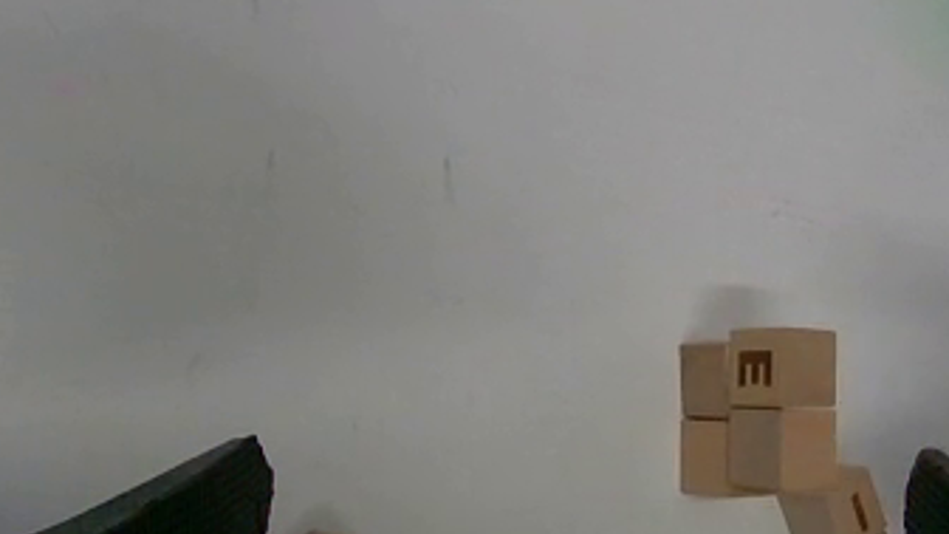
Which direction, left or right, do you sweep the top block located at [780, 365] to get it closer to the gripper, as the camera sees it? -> Left.
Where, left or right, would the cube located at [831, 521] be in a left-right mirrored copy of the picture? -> Left.
